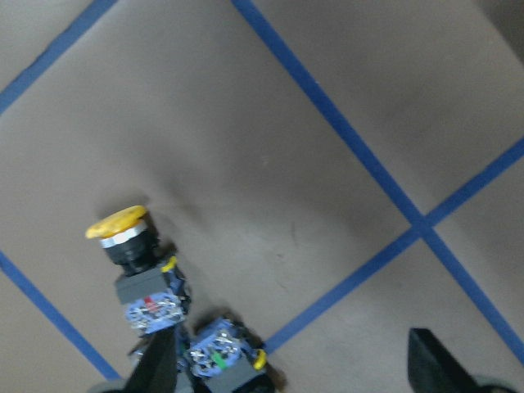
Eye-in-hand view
Is the yellow-capped button at 128,217 less than 30cm from the gripper's fingertips?
1. No 2. Yes
2
